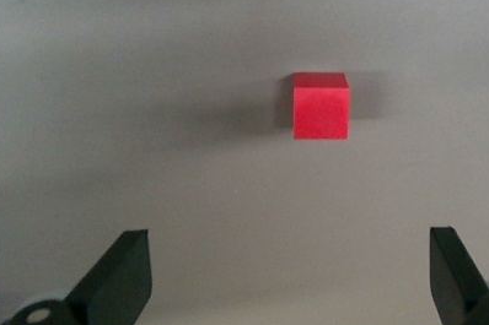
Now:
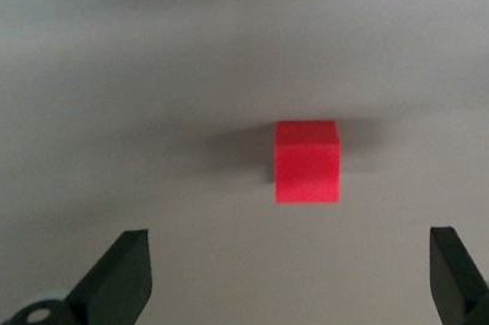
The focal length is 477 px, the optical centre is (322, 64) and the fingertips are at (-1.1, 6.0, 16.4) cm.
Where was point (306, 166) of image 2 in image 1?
[319, 108]
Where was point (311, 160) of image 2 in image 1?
[323, 104]
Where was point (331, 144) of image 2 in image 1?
[341, 90]
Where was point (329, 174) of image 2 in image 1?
[340, 117]
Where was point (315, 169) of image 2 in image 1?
[326, 113]
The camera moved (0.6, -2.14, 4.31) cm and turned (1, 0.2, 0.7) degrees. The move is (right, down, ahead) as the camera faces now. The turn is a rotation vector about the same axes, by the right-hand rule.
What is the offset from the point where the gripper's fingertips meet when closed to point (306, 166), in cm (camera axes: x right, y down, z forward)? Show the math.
In image 1: (319, 108)
Lens distortion: small
Corrected for the turn = (319, 108) rotated by (-1, -0.2, -0.7) degrees = (318, 116)
Shift in y = 116 - 166 = -50 px
Pixels from centre = 116 - 64 = 52 px
Depth = (focal length · move down - pixels from centre · move ahead) / shift = (477 · (-2.14) - 52 · 4.31) / (-50) = (-1020.78 - 224.12) / (-50) = -1244.9 / (-50) = 24.9 cm
Right of the camera = (x - centre x) · depth / focal length = (306 - 322) · 24.9 / 477 = -0.8 cm
Down from the camera = (y - centre y) · depth / focal length = (166 - 64) · 24.9 / 477 = 5.3 cm
Offset = (right, down, depth) - fingertips = (-0.8, 5.3, 24.9) - (-1.1, 6.0, 16.4) = (0.3, -0.7, 8.5) cm
Between the fingers? no
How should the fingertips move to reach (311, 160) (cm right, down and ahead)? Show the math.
In image 1: (323, 104)
Lens distortion: small
Corrected for the turn = (323, 104) rotated by (-1, -0.2, -0.7) degrees = (322, 112)
Shift in y = 112 - 160 = -48 px
Pixels from centre = 112 - 64 = 48 px
Depth = (focal length · move down - pixels from centre · move ahead) / shift = (477 · (-2.14) - 48 · 4.31) / (-48) = (-1020.78 - 206.88) / (-48) = -1227.66 / (-48) = 25.6 cm
Right of the camera = (x - centre x) · depth / focal length = (311 - 322) · 25.6 / 477 = -0.6 cm
Down from the camera = (y - centre y) · depth / focal length = (160 - 64) · 25.6 / 477 = 5.2 cm
Offset = (right, down, depth) - fingertips = (-0.6, 5.2, 25.6) - (-1.1, 6.0, 16.4) = (0.5, -0.8, 9.2) cm
Between the fingers? no
